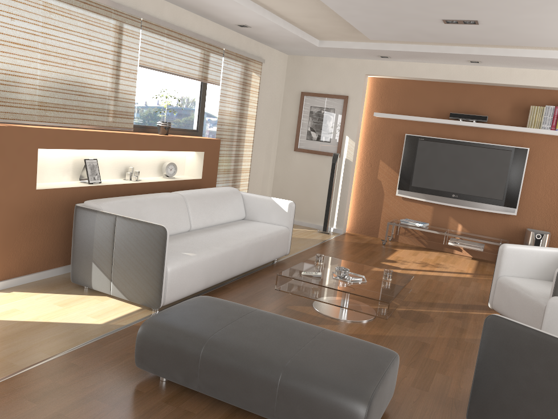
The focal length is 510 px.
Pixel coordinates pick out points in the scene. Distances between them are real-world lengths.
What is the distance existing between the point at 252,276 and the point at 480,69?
4.07 m

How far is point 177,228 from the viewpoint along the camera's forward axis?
15.0ft

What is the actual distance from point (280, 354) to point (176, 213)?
2.41 metres

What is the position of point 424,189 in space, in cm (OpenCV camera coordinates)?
(204, -27, 705)

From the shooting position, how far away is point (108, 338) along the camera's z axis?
3.17 meters

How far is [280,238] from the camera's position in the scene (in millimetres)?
5261

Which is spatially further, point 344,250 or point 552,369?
point 344,250

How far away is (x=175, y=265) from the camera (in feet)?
12.1

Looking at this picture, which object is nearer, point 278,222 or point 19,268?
point 19,268

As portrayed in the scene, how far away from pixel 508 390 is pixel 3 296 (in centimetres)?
331

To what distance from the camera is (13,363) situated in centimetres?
275

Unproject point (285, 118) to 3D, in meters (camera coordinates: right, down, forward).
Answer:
(0.10, -1.38, 7.70)

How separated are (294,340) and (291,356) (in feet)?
0.58

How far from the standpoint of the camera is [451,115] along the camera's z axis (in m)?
6.74

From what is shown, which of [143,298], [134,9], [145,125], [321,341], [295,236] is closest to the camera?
[321,341]

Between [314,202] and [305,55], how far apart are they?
7.10 ft

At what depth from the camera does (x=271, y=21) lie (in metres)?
5.35

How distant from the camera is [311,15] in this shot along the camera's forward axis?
5164 millimetres

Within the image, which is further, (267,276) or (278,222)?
(278,222)

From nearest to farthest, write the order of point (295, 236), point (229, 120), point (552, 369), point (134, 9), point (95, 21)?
point (552, 369), point (95, 21), point (134, 9), point (229, 120), point (295, 236)

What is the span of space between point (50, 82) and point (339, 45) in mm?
3718

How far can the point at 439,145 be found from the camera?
6.91 meters

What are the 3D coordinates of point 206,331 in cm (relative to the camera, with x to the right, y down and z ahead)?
(-38, 63, 262)
